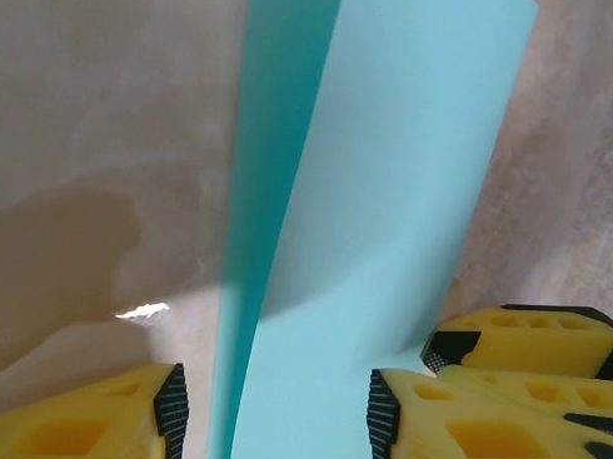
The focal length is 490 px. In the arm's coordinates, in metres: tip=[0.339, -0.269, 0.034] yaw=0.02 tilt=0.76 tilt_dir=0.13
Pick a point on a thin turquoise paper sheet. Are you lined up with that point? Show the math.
Thin turquoise paper sheet: at (428, 40)
Going straight down, the gripper lands at: (219, 345)
Gap right in the image: about 0.065 m
Gap up in the image: about 0.061 m
Image right, in the arm's axes = (cos(yaw), sin(yaw)) = (cos(0.02), sin(0.02)) = (1.000, 0.020)
Image up, in the arm's axes = (-sin(yaw), cos(yaw)) = (-0.020, 1.000)
Move = gap right * image right + gap up * image up = 0.065 * (1.000, 0.020) + 0.061 * (-0.020, 1.000) = (0.064, 0.062) m
New position = tip + move = (0.339, -0.269) + (0.064, 0.062) = (0.403, -0.207) m
Distance to move = sqrt(0.064^2 + 0.062^2) = 0.089 m
Lined up (within 0.02 m)? 0.089 >= 0.02, so no
